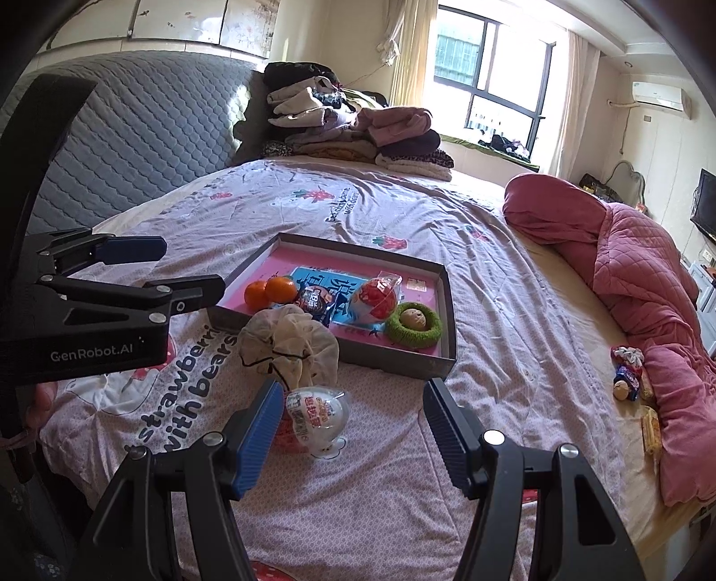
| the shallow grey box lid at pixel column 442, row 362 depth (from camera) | 0.277 metres |
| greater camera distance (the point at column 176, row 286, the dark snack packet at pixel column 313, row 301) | The dark snack packet at pixel column 313, row 301 |
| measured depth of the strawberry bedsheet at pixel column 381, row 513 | 0.179 metres |
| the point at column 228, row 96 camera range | 0.847 metres |
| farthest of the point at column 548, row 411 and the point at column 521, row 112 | The point at column 521, row 112 |
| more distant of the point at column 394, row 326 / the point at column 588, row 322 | The point at column 588, row 322 |
